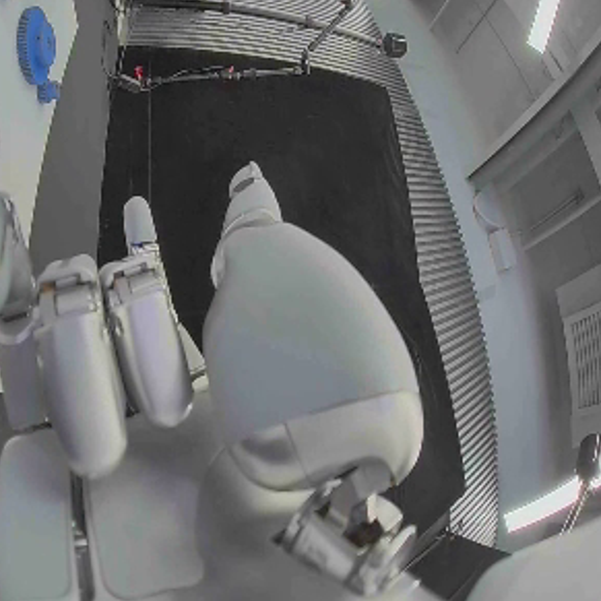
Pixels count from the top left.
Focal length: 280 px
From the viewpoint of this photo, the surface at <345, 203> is 44.3 in away.
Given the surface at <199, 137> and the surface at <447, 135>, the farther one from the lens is the surface at <447, 135>.
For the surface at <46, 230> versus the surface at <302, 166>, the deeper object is the surface at <302, 166>.
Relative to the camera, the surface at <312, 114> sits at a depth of 43.7 in.
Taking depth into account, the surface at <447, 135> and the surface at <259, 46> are 58.5 in apart.
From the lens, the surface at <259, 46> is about 41.1 in away.
